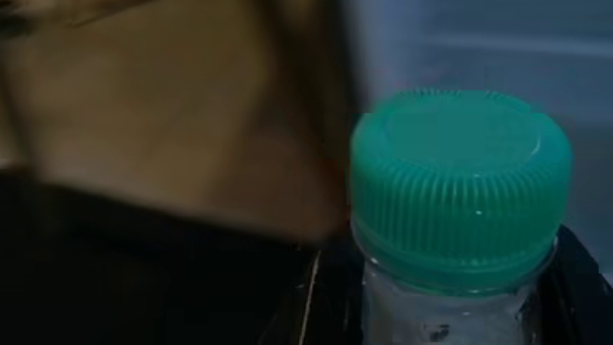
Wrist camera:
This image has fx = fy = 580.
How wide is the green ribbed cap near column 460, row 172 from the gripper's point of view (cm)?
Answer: 2.8
